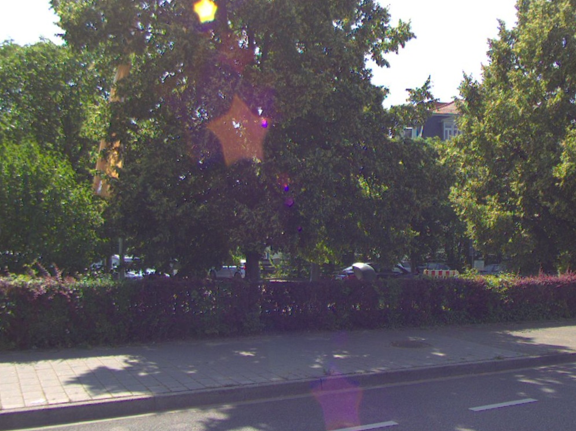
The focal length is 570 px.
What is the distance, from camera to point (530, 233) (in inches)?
710

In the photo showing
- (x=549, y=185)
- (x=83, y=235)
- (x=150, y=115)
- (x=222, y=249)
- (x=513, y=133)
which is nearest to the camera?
(x=83, y=235)

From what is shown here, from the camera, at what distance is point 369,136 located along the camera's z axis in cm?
1164

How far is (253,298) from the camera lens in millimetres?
9815

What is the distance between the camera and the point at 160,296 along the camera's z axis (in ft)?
29.5

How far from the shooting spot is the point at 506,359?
829 centimetres

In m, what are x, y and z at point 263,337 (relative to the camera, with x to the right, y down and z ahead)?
(-0.40, 1.93, 9.28)

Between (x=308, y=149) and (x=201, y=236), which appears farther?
(x=201, y=236)

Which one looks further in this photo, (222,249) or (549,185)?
(549,185)

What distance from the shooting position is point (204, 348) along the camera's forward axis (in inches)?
325

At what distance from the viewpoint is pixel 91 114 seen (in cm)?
1148

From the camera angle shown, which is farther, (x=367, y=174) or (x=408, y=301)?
(x=367, y=174)

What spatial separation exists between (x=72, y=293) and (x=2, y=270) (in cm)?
98

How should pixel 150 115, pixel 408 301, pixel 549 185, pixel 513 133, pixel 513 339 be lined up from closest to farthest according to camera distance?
pixel 513 339, pixel 408 301, pixel 150 115, pixel 549 185, pixel 513 133

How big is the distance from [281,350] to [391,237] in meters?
5.13

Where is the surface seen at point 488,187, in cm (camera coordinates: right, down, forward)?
(679, -91, 1912)

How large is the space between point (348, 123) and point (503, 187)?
35.1 ft

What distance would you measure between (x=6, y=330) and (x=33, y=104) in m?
10.6

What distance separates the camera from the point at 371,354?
8087mm

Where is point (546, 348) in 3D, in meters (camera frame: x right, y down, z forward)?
(4.18, 2.07, 8.93)

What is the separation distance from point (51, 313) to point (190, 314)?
2097 mm

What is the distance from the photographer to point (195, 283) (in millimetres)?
9303

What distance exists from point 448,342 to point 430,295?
265 cm
